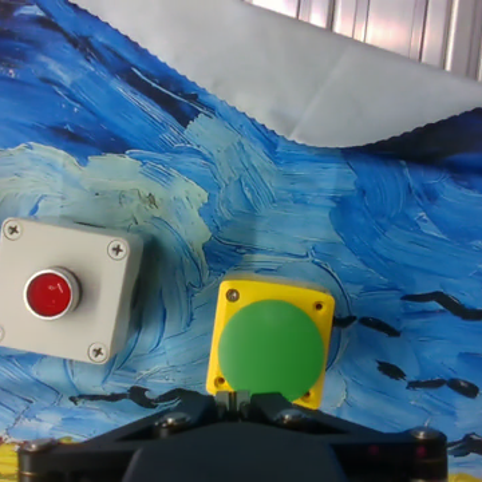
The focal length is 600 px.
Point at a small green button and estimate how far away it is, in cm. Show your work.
Location: (271, 342)
Edges: (219, 338), (322, 356)
Span in the image = sqrt((322 - 219)^2 + (356 - 338)^2) = 105 px
Real span: about 5.8 cm
Distance from the camera = focal length * real span / span in the image = 600 * 5.8 / 105 = 33.1 cm
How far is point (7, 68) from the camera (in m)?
0.41
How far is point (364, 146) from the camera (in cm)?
40.8
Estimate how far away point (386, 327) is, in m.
0.42
